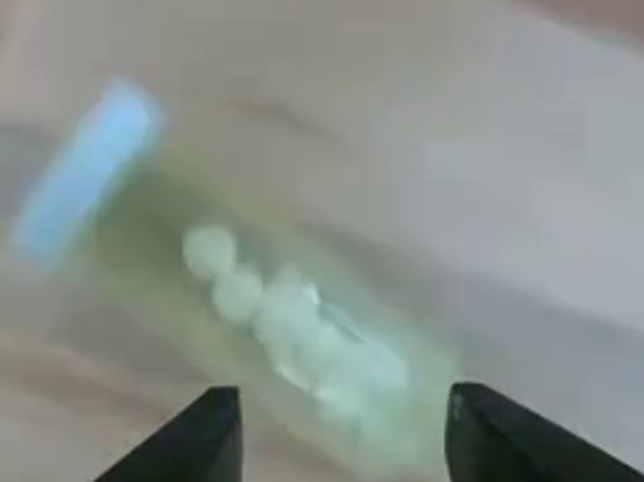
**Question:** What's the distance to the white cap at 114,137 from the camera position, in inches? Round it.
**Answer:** roughly 5 inches

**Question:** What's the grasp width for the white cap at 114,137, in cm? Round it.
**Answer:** roughly 1 centimeter

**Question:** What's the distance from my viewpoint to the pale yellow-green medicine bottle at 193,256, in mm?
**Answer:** roughly 130 millimeters

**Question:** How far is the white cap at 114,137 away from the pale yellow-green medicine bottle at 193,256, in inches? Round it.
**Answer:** roughly 1 inch

